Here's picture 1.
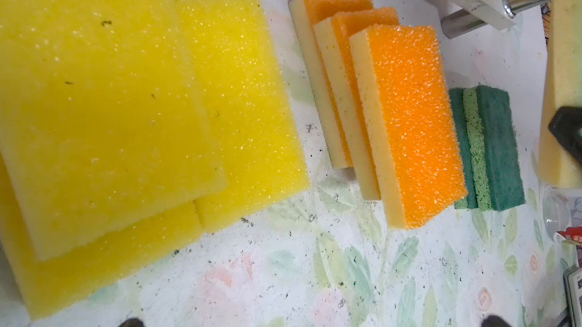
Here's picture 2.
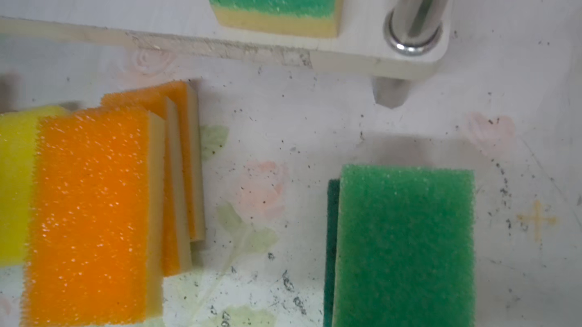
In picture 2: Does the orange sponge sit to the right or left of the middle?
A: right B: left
B
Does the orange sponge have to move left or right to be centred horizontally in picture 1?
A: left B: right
A
